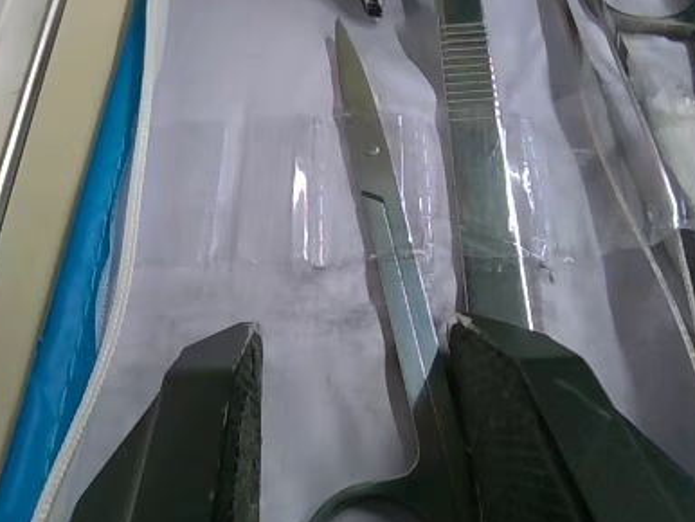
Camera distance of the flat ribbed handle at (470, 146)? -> 124 mm.
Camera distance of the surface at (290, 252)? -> 116 mm.
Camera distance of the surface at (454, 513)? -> 91 mm.
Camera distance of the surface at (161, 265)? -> 118 mm.
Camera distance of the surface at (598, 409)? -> 72 mm.
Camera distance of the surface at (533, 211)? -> 116 mm.
